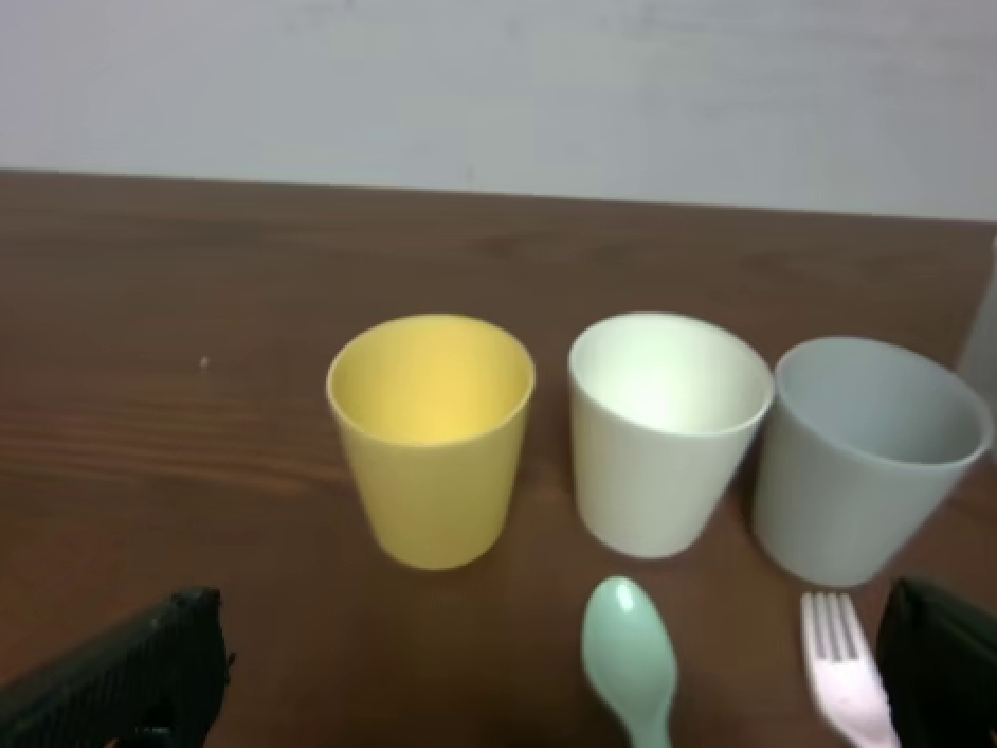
(1) Printed on a clear overhead transparency and flipped over, which side of the yellow cup seen at [432, 374] would the teal spoon seen at [625, 638] show up on, left or right?
1. right 2. left
Solution: 2
(2) With left and right reversed by mistake, which of the yellow cup seen at [432, 374] or the teal spoon seen at [625, 638] would be picked as 'the one on the right'?
1. the yellow cup 2. the teal spoon
Solution: 1
(3) After applying np.flipud to the image, which would appear higher, the yellow cup seen at [432, 374] or the teal spoon seen at [625, 638]?
1. the yellow cup 2. the teal spoon
Solution: 2
